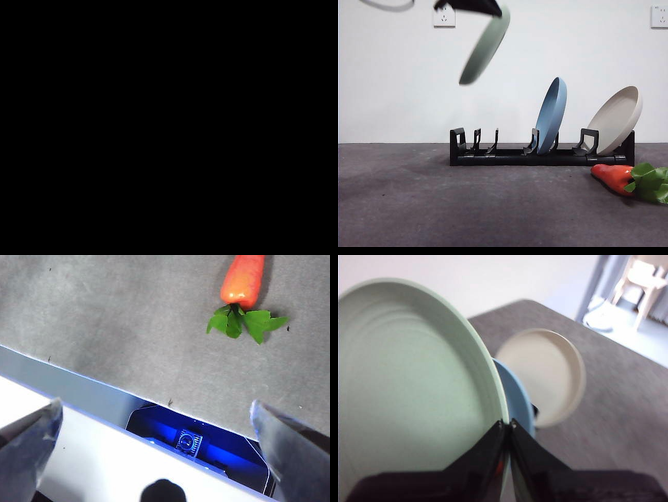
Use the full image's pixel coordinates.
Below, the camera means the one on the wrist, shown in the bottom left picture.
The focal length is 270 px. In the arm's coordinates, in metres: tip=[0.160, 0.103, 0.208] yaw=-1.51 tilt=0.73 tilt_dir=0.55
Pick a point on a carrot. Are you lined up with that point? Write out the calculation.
Carrot: pixel (248, 259)
Spot straight below the gripper: (225, 419)
Error right in the image ≈ 0.041 m
Error up in the image ≈ 0.174 m
Image right, in the arm's axes = (cos(yaw), sin(yaw)) = (cos(-1.51), sin(-1.51)) = (0.061, -0.998)
Image up, in the arm's axes = (-sin(yaw), cos(yaw)) = (0.998, 0.061)
Move = error right × image right + error up × image up = 0.041 × (0.061, -0.998) + 0.174 × (0.998, 0.061) = (0.176, -0.030) m
Goal = tip + move = (0.160, 0.103) + (0.176, -0.030) = (0.336, 0.073) m
Distance to move = √(0.176² + (-0.030)²) = 0.179 m
Lined up (within 0.02 m)? 0.179 ≥ 0.02, so no
